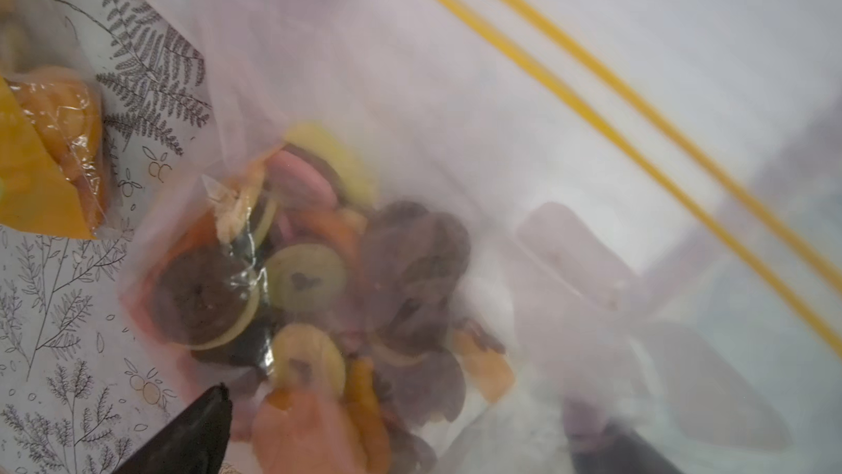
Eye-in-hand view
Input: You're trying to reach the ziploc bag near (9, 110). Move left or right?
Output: Left.
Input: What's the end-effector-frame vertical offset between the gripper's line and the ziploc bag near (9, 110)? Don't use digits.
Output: Up by six centimetres.
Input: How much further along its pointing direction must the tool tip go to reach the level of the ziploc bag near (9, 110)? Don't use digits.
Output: Seven centimetres.
